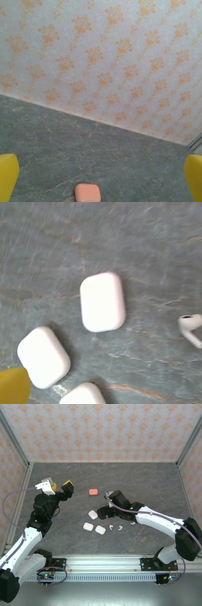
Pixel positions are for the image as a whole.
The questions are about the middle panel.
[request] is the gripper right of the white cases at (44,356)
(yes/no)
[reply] Yes
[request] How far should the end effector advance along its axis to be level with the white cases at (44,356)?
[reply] Around 98 mm
